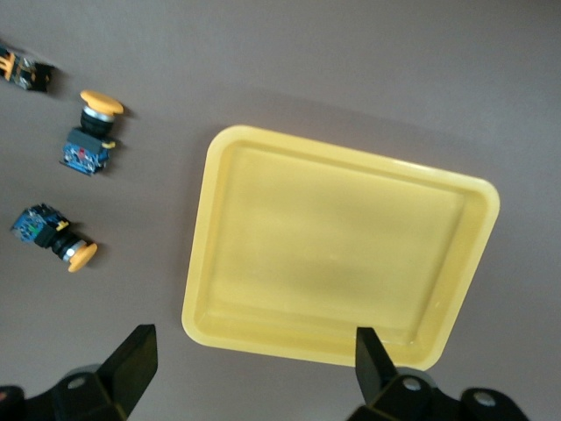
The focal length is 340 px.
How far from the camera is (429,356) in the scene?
43.6 cm

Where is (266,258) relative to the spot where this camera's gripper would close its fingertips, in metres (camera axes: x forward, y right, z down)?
(0.250, -0.008, -0.003)

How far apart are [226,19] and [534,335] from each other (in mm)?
564

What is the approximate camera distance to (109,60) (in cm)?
34.3

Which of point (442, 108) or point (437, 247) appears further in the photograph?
point (437, 247)

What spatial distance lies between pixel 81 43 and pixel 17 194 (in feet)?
0.59

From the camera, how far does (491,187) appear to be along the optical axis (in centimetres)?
37.7

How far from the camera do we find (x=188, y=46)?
13.53 inches

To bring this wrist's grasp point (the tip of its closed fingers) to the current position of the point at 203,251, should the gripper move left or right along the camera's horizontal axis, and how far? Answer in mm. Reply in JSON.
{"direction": "left", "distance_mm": 77}

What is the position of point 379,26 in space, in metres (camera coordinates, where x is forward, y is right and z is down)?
(0.349, 0.100, -0.192)

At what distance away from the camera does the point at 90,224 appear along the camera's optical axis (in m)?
0.39

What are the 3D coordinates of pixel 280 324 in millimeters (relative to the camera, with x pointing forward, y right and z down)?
(441, -2, 147)

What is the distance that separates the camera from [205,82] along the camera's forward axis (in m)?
0.35

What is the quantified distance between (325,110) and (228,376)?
0.37 meters

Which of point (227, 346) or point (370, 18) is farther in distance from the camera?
point (227, 346)

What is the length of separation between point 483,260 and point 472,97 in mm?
205

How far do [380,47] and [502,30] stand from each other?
132 millimetres

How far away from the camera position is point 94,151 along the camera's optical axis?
1.120 ft

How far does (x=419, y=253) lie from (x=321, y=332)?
0.537 ft

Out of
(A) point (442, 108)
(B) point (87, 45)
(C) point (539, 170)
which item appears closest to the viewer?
(B) point (87, 45)

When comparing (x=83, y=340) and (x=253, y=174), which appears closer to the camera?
(x=253, y=174)

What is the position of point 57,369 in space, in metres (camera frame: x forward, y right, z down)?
(0.441, -0.296, 0.207)

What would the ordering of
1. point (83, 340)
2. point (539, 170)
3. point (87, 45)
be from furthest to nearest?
point (83, 340) > point (539, 170) > point (87, 45)

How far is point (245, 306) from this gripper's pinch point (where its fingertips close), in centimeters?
27.6

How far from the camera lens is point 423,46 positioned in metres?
0.36

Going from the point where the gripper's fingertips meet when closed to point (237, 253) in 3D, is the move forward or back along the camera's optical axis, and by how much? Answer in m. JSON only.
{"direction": "forward", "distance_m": 0.246}

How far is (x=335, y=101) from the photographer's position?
1.205 ft
